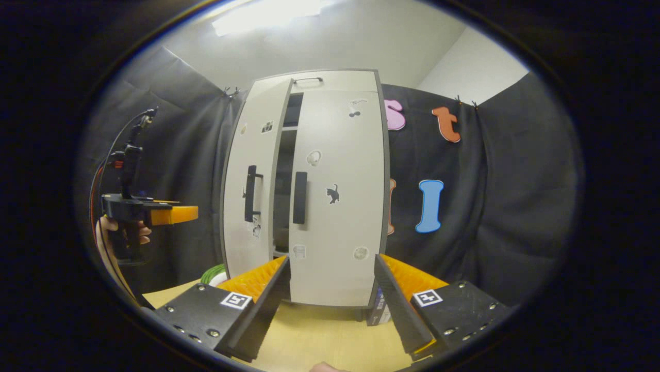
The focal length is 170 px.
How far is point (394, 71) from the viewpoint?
1383mm

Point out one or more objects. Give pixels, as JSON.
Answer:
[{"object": "wooden table", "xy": [319, 336]}, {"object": "small box", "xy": [380, 310]}]

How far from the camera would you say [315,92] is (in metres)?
0.483

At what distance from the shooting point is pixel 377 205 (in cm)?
42.5

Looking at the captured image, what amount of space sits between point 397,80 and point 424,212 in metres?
1.903

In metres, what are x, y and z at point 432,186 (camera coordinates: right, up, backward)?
(0.537, 0.020, -0.751)

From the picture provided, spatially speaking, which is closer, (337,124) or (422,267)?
(337,124)

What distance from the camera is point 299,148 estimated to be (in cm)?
46.4

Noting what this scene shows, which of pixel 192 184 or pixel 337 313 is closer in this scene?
pixel 337 313

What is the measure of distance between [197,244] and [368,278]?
917mm

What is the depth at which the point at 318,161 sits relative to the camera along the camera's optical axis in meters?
0.453

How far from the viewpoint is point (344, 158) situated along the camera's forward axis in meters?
0.446

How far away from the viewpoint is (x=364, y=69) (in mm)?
486

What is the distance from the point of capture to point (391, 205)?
0.772 m

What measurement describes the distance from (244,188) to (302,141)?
233 mm

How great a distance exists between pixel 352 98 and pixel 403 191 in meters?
0.547

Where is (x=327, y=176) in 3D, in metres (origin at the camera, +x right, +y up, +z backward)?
(-0.010, 0.042, -0.447)

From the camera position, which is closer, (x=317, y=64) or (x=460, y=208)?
(x=460, y=208)
